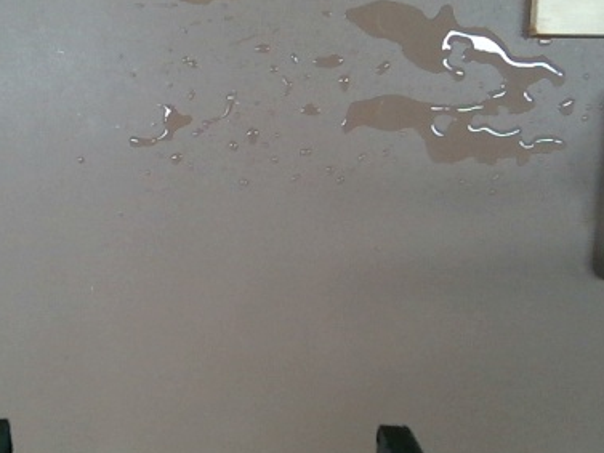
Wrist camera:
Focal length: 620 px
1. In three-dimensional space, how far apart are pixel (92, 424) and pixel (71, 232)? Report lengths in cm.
21.4 centimeters
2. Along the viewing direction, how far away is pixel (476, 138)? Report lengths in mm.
632 millimeters
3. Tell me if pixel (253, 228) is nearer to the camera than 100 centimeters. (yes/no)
yes
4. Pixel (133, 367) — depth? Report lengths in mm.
645 millimeters
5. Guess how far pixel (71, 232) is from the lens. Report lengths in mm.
613 millimeters
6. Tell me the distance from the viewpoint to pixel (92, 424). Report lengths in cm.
65.3 centimeters
